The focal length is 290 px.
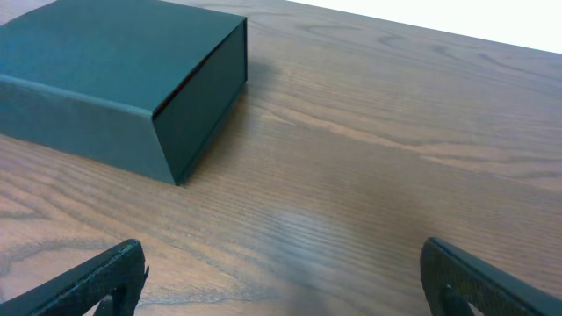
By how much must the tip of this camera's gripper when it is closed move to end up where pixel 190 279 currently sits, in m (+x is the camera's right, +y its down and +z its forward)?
(-0.064, 0.056, 0.114)

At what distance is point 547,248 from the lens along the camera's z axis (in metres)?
0.246

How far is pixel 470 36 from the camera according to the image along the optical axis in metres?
0.511

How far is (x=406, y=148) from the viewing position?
1.024 ft

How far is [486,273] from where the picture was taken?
0.067 meters

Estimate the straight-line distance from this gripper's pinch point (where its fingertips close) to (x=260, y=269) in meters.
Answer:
0.133

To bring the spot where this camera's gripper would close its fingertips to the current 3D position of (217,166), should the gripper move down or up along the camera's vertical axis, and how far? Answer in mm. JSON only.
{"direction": "up", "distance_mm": 26}

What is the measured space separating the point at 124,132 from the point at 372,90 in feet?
0.983

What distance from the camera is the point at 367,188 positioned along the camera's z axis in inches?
10.81

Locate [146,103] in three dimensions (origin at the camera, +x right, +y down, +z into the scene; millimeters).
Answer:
(-92, -38, 198)

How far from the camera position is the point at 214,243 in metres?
0.228

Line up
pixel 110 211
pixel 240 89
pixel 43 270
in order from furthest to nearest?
1. pixel 240 89
2. pixel 110 211
3. pixel 43 270

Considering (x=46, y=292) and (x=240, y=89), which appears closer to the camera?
(x=46, y=292)

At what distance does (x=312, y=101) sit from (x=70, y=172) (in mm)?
266

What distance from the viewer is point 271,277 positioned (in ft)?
0.701

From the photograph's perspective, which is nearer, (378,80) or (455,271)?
(455,271)

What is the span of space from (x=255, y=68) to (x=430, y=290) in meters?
0.355

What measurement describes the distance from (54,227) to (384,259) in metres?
0.266

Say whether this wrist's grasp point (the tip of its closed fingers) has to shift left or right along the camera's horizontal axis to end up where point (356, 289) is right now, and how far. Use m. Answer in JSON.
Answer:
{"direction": "right", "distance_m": 0.059}

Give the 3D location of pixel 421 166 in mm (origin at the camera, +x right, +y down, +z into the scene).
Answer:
(149, 10, 297)

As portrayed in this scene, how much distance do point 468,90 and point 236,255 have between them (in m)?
0.385

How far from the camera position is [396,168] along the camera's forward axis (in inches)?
11.54

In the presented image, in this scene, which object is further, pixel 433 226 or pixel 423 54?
pixel 423 54

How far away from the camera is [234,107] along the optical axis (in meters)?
0.337

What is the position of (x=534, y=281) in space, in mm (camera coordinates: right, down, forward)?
(205, 100, 226)

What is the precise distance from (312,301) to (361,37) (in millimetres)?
422

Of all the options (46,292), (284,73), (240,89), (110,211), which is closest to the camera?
(46,292)
